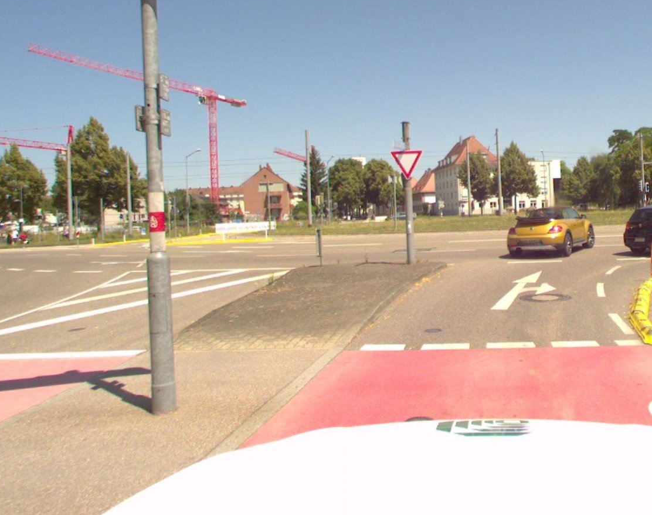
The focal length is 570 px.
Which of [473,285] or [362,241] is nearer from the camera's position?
[473,285]

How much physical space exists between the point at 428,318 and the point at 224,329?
2612mm

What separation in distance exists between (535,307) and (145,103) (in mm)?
5764

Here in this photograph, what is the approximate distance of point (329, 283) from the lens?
1142 centimetres

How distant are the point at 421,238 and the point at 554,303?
1850cm

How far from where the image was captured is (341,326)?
737 cm

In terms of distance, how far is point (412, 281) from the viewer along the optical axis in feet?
36.9

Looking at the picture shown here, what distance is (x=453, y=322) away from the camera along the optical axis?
740 cm

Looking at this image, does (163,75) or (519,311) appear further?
(519,311)

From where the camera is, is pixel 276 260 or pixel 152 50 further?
pixel 276 260

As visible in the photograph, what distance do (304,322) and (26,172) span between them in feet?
278

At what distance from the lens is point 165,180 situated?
16.3 feet

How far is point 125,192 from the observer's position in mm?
78293

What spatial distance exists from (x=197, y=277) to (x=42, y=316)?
5.49 metres

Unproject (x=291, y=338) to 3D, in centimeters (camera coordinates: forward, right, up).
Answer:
(716, -32, -93)

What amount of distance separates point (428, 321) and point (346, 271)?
239 inches

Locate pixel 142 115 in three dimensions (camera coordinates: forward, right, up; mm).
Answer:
(4889, -1354, 1108)

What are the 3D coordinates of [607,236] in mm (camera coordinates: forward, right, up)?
(20586, 11060, 718)

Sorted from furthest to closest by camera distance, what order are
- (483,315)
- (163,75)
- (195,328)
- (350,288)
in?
(350,288)
(195,328)
(483,315)
(163,75)

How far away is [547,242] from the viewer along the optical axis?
578 inches

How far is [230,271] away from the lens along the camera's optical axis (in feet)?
59.3

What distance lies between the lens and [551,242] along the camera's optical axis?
14641 mm

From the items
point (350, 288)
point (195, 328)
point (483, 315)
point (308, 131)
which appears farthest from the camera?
point (308, 131)
